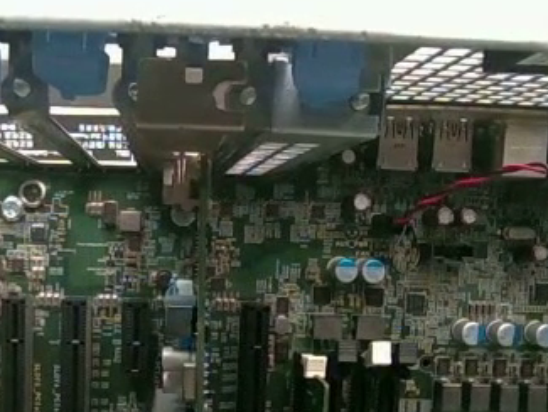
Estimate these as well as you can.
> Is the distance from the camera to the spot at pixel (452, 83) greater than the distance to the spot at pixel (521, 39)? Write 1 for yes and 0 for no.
1
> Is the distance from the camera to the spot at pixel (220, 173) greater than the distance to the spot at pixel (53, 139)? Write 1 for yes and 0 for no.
1
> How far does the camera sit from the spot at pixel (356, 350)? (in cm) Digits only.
22.1
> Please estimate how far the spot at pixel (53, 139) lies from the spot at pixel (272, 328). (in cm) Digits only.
11.1
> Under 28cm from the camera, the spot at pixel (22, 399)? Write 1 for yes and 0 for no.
1
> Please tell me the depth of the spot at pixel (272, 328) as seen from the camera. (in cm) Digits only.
23.2
